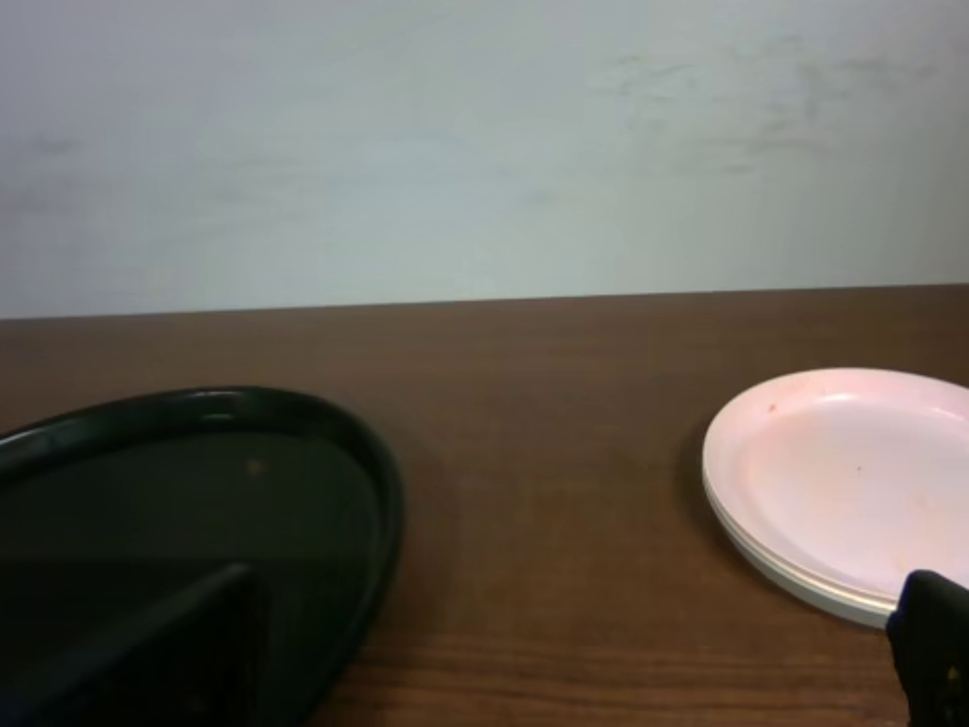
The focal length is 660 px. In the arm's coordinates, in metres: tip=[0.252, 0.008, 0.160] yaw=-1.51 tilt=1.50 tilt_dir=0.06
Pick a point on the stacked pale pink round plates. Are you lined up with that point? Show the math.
Stacked pale pink round plates: pixel (907, 485)
Going straight down, the gripper lands: below the image
Error right in the image: about 0.164 m
Error up in the image: about 0.210 m
Image right, in the arm's axes = (cos(yaw), sin(yaw)) = (cos(-1.51), sin(-1.51)) = (0.061, -0.998)
Image up, in the arm's axes = (-sin(yaw), cos(yaw)) = (0.998, 0.061)
Move = error right * image right + error up * image up = 0.164 * (0.061, -0.998) + 0.210 * (0.998, 0.061) = (0.220, -0.151) m
Target = tip + move = (0.252, 0.008) + (0.220, -0.151) = (0.472, -0.143) m
Distance to move = sqrt(0.220^2 + (-0.151)^2) = 0.267 m
Lined up (within 0.02 m)? 0.267 >= 0.02, so no
